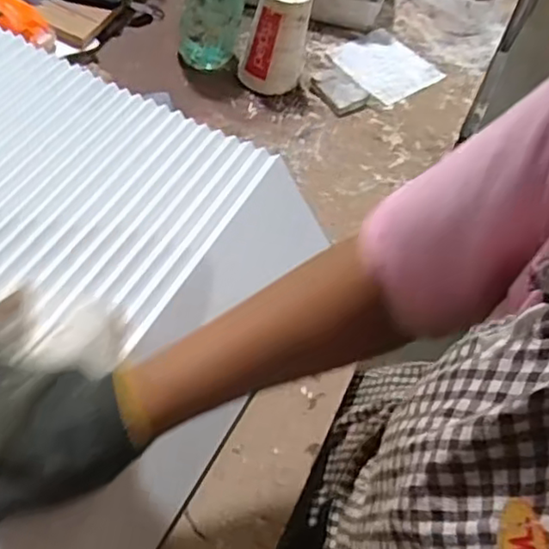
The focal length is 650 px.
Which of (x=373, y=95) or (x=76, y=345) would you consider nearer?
(x=76, y=345)

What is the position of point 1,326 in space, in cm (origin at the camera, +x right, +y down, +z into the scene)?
(-21.0, 4.0, 46.8)

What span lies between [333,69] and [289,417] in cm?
51.2

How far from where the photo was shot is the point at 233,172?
2.147 feet

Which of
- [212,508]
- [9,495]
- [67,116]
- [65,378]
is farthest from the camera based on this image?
[67,116]

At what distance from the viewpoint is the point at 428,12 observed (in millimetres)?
1068

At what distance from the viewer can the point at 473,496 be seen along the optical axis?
26.5 cm

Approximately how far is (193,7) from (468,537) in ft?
2.411

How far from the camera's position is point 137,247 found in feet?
1.886

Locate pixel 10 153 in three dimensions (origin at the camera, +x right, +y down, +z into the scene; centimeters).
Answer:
(-26.1, -12.0, 60.9)

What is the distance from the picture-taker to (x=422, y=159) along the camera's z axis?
0.871 metres

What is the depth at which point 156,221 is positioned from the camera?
0.598m

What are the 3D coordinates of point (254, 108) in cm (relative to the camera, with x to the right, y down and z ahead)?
(-3.3, -21.6, 87.2)

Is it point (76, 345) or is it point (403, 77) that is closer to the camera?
point (76, 345)

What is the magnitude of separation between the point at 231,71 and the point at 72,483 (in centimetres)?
65.1

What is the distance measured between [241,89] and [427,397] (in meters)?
0.653

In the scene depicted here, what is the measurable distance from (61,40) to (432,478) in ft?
2.522

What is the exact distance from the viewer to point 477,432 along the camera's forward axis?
26.0 centimetres

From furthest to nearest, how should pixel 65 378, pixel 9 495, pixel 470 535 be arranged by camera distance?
pixel 65 378, pixel 9 495, pixel 470 535

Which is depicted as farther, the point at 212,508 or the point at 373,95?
the point at 373,95

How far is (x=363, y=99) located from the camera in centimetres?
91.0

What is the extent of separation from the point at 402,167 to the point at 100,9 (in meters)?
0.449

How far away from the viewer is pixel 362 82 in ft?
3.057
